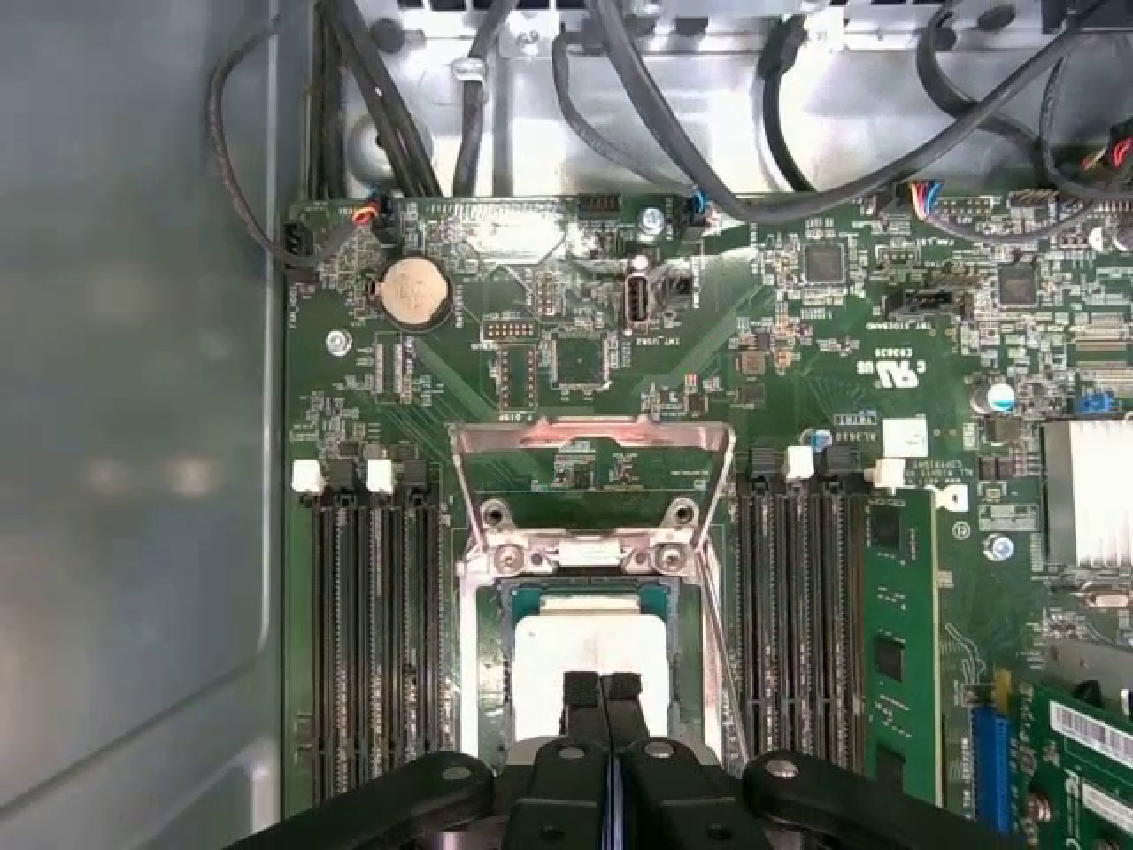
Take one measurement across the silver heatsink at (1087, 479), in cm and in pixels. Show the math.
True size: about 4.1 cm
Edges: (1087, 420), (1087, 565)
Apparent size = 565 - 420 = 145 px
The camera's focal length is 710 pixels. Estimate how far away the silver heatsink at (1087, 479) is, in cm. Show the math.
Distance = focal length * true size / apparent size = 710 * 4.1 / 145 = 20.1 cm
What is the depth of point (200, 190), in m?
0.168
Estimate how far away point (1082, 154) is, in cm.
21.7
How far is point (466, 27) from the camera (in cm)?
22.7
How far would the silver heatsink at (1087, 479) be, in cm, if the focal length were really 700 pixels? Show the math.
Distance = focal length * true size / apparent size = 700 * 4.1 / 145 = 19.8 cm
